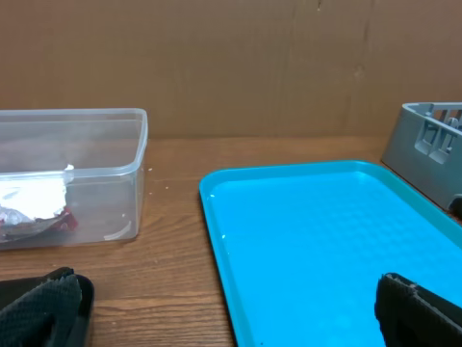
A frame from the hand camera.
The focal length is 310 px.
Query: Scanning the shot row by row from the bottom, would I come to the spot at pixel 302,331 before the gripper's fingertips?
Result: yes
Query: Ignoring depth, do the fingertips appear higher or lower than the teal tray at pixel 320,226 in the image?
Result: lower
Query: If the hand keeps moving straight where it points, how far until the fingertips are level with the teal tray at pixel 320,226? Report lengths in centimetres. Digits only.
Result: 25.1
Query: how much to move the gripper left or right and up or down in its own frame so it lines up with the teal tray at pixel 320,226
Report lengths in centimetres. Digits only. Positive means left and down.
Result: (-11.4, 15.6)
